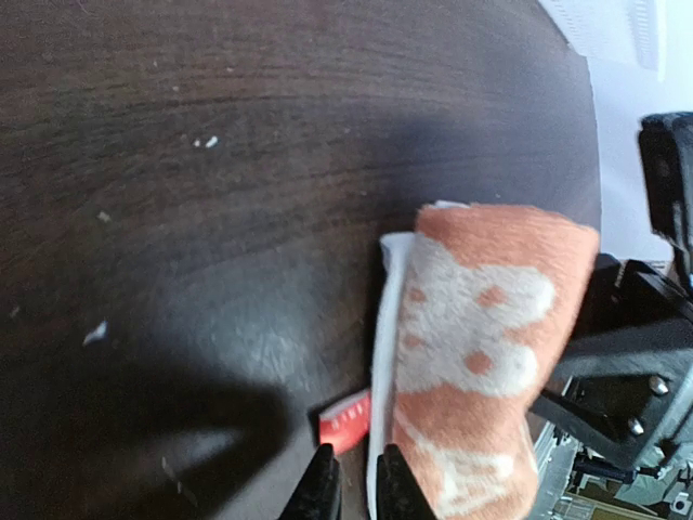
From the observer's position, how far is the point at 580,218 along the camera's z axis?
14.09 inches

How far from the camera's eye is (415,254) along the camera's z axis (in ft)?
0.356

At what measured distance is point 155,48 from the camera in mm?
61

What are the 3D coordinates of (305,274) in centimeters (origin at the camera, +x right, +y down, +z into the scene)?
(-1.3, 0.1, 9.8)

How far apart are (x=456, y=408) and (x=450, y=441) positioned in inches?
0.43

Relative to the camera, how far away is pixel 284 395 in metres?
0.096

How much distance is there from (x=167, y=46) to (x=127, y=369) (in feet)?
0.232

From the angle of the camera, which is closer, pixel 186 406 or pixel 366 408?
pixel 186 406

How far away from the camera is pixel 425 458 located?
10.1cm

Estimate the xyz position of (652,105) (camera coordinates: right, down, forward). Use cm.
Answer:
(46.1, -25.7, 39.6)

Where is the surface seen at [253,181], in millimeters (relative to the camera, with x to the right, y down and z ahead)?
(-24, -21, 83)

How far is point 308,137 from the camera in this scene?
0.304ft

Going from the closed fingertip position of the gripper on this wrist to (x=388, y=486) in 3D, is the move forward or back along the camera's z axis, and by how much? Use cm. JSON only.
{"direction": "back", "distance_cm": 2.2}

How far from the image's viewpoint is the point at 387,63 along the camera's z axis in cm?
11.1

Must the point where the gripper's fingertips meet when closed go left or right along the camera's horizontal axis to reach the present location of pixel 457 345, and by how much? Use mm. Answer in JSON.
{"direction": "right", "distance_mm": 28}

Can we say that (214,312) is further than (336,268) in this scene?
No

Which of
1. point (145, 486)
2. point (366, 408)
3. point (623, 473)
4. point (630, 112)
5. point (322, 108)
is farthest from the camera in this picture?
point (623, 473)

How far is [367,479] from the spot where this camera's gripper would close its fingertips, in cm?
4.3

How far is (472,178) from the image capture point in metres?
0.158

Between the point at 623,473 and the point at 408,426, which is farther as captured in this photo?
the point at 623,473

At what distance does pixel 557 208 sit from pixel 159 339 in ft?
0.986

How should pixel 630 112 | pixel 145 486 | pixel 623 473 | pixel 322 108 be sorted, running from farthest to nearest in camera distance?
pixel 623 473, pixel 630 112, pixel 322 108, pixel 145 486

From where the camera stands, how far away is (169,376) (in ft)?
0.238

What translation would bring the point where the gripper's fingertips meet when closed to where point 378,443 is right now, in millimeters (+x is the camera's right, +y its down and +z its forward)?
(7, 8, 25)

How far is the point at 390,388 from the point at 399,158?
0.252 feet

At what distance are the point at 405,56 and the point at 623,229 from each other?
56.3 cm

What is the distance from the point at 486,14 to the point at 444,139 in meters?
0.103
